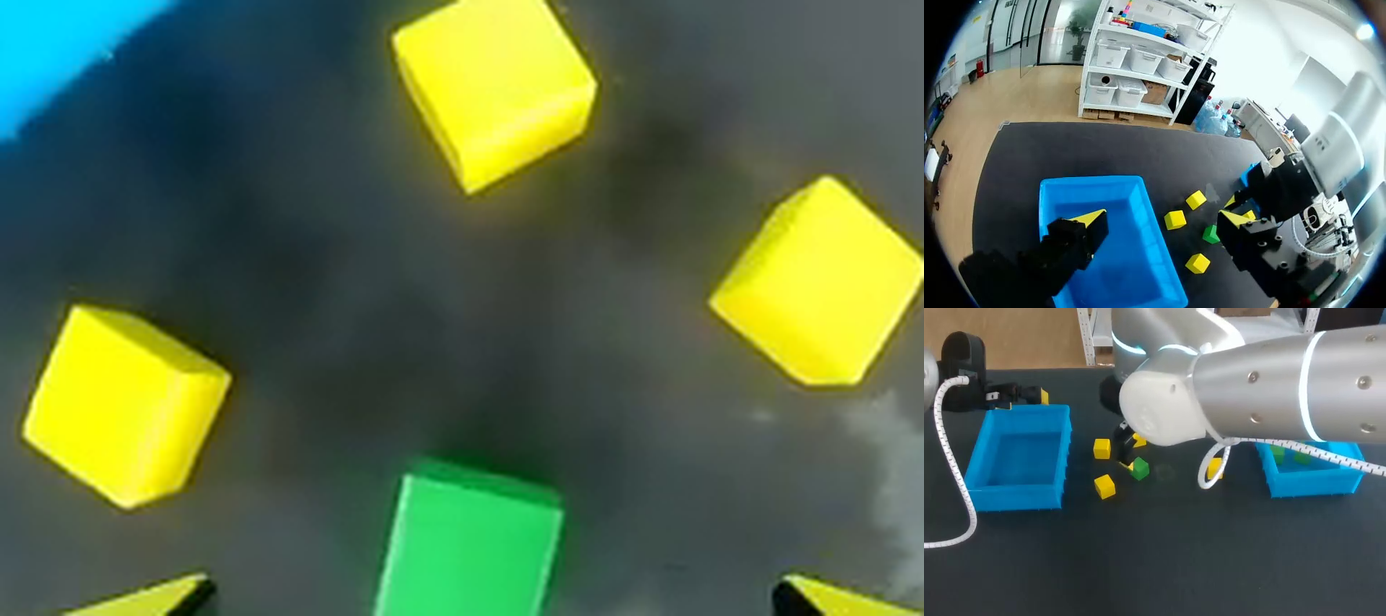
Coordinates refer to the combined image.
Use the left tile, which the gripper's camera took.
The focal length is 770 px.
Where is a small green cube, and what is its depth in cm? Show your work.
Location: (468, 556)
Opposite edges: (391, 540), (548, 580)
Apparent size = sqrt((548 - 391)^2 + (580 - 540)^2) = 162 px
True size: about 2.9 cm
Distance = focal length * true size / apparent size = 770 * 2.9 / 162 = 13.8 cm
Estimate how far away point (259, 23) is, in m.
0.169
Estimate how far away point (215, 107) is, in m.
0.167
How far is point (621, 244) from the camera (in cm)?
16.4
